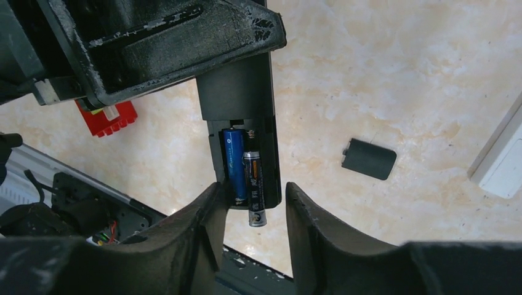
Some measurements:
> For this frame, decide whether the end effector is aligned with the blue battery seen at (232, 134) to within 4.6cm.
yes
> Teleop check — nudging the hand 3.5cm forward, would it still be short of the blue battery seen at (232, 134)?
no
